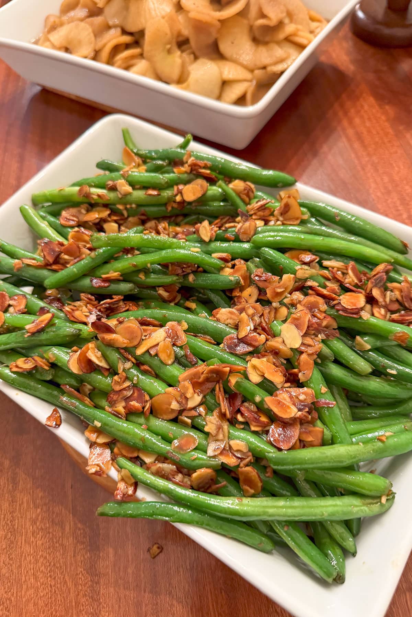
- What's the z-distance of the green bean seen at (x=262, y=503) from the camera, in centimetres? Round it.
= 25
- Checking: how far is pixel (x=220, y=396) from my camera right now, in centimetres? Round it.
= 26
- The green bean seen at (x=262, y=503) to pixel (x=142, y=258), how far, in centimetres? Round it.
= 14
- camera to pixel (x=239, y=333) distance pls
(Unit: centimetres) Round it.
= 27
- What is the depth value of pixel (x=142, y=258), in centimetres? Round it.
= 30
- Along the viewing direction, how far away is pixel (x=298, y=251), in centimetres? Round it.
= 30
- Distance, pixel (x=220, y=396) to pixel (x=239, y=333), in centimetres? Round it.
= 3
